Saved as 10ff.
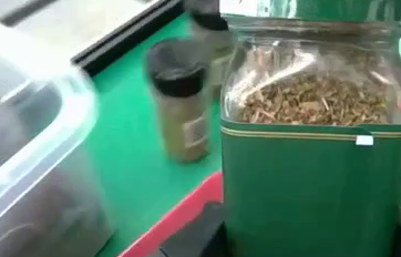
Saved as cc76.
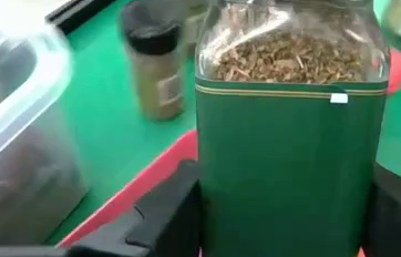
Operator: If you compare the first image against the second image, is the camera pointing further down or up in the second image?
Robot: down
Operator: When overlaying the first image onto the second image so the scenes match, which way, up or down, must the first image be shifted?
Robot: up
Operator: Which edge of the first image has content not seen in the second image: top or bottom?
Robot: top
